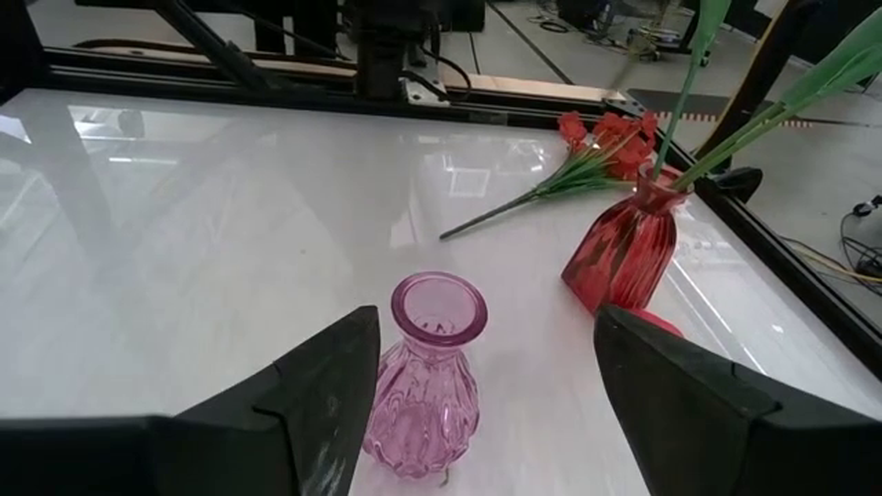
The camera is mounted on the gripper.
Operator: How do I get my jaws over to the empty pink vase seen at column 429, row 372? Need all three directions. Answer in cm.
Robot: 1.8 left, 5.6 down and 5.8 forward
